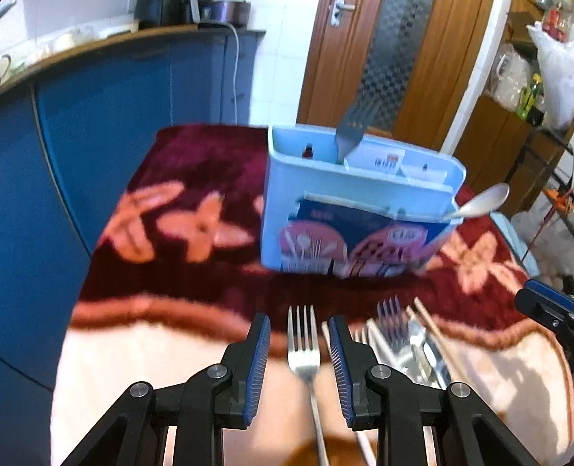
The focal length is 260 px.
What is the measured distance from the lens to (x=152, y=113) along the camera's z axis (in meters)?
0.67

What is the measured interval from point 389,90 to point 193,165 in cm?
128.6

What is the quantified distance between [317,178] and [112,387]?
0.21 meters

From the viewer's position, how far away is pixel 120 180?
62.9cm

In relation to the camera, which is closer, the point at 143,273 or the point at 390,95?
the point at 143,273

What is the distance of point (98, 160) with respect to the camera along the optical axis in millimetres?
517

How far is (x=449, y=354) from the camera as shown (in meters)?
0.18

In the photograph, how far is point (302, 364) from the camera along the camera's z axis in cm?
17.4

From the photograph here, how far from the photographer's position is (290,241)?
204mm

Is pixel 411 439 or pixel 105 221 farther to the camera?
pixel 105 221

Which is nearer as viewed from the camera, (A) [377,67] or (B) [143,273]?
(B) [143,273]

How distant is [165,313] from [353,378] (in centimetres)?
16.9

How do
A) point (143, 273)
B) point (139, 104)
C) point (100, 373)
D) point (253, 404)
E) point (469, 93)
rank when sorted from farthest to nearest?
point (469, 93)
point (139, 104)
point (143, 273)
point (100, 373)
point (253, 404)

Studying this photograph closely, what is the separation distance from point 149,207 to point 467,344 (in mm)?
369

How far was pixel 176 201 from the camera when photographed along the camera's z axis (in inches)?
11.27

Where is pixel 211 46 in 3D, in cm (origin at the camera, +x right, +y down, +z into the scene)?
(-30.1, -73.1, 80.4)

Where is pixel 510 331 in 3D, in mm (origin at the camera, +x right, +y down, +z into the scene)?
(257, 108, 204)

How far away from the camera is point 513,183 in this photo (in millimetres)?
585

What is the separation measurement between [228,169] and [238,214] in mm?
93

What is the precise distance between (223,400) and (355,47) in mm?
1481

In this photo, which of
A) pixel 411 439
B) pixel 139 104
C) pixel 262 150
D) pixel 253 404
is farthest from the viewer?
pixel 139 104

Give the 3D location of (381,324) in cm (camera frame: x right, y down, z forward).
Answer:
(7.7, 7.4, 19.6)

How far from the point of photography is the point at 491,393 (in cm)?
15.4
